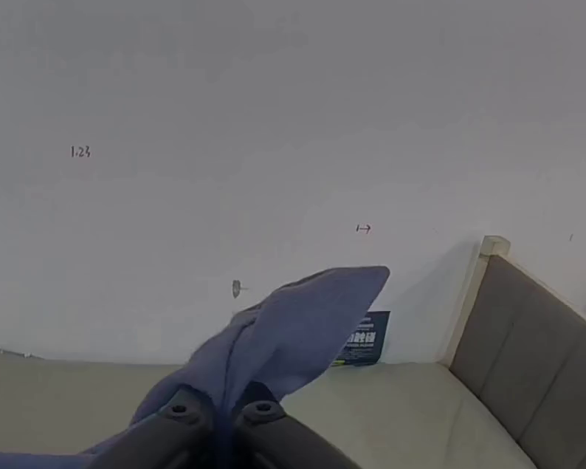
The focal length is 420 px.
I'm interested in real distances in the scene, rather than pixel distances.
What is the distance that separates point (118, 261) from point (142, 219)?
0.110 meters

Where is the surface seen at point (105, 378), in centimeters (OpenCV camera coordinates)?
(-39.3, 31.7, 80.8)

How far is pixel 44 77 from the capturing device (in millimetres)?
664

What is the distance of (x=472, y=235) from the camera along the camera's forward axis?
1.025 meters

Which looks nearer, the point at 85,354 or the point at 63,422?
the point at 63,422

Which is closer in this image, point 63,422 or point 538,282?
point 63,422

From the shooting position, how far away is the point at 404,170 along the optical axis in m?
0.915

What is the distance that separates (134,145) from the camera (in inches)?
29.80

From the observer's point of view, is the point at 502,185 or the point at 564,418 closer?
the point at 564,418

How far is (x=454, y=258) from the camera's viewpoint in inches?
40.76

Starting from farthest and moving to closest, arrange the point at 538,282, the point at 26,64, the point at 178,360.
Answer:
the point at 178,360 > the point at 538,282 > the point at 26,64

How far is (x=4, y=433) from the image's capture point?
23.04 inches

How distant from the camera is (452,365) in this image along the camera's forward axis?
3.356 ft

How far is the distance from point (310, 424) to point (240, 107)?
0.642 meters

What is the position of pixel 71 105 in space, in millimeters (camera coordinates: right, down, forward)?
(-419, -247, 697)

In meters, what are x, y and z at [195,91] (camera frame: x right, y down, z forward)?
(-0.180, -0.271, 0.750)

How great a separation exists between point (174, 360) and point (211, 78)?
643 millimetres

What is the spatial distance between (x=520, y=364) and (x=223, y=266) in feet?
2.225

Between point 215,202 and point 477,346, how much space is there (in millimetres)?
701

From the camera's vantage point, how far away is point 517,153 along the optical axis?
97.7 cm

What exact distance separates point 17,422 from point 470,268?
1103 millimetres

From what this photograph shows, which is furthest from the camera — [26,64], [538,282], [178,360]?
[178,360]

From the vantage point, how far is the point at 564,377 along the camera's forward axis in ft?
2.207
